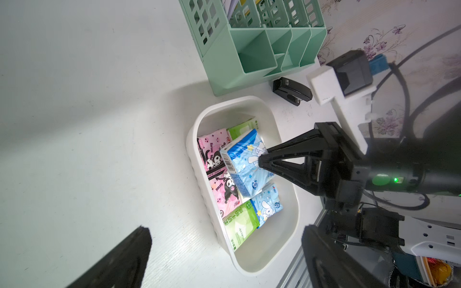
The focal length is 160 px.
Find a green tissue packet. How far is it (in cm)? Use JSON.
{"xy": [240, 222], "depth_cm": 27.0}
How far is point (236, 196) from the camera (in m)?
0.271
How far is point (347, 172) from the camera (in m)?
0.163
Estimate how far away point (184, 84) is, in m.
0.281
